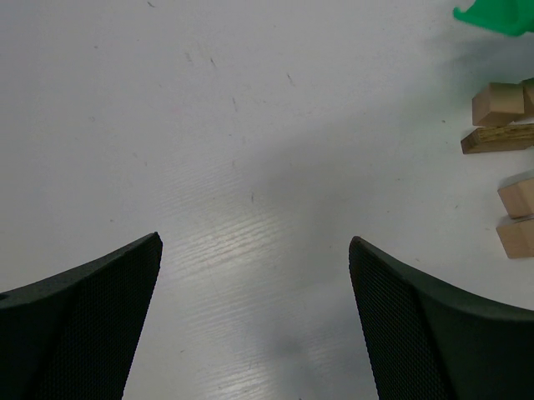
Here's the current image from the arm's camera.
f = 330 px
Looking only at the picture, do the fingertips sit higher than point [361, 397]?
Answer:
yes
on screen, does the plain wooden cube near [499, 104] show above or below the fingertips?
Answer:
above
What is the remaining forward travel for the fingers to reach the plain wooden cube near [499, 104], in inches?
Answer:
7.0
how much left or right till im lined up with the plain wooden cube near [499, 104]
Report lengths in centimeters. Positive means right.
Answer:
+21.7
